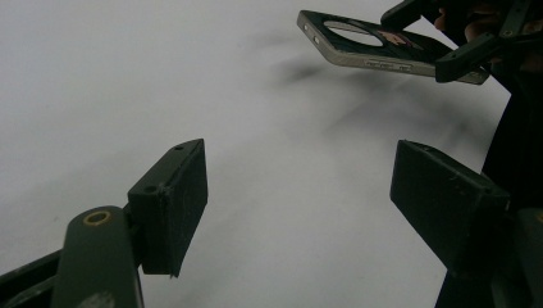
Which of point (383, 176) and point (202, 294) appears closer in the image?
point (202, 294)

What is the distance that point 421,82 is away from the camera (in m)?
0.349

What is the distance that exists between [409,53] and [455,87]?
214 mm

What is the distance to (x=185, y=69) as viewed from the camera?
0.689 ft

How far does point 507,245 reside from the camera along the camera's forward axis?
0.211 feet

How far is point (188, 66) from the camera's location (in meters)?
0.214

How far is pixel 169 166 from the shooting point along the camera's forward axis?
7.8 cm

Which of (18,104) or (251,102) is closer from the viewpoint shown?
(18,104)

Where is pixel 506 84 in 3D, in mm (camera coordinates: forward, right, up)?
(460, 392, 117)

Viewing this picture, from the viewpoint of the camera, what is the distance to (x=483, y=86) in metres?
0.415

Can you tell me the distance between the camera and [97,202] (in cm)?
14.1

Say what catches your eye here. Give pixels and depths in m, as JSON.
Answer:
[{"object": "case", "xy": [365, 45], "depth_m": 0.204}]

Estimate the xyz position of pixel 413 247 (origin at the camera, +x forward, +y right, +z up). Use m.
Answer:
(0.209, 0.107, -0.070)

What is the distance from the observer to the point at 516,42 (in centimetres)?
19.4

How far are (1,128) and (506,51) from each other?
0.321 meters

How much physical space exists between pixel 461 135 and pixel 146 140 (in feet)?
1.095

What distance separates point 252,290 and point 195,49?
18.3 centimetres

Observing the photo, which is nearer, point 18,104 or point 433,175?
point 433,175
